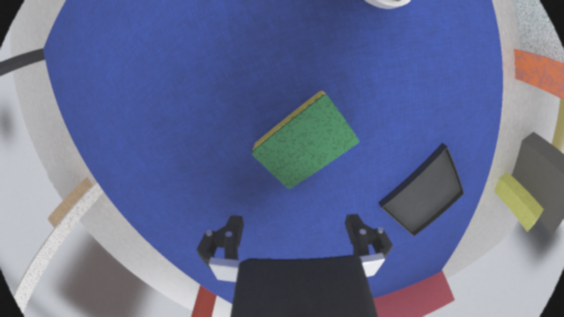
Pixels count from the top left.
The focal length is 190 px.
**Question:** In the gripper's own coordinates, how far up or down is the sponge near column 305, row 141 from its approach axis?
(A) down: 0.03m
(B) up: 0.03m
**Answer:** B

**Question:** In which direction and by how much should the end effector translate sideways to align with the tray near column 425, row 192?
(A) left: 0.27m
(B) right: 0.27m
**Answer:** B

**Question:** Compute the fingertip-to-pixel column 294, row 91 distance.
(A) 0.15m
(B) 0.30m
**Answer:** A

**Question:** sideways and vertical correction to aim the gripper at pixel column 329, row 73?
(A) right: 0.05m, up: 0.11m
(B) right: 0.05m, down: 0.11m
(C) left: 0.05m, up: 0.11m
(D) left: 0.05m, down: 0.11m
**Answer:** A

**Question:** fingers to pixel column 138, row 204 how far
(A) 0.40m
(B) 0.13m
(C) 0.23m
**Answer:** A

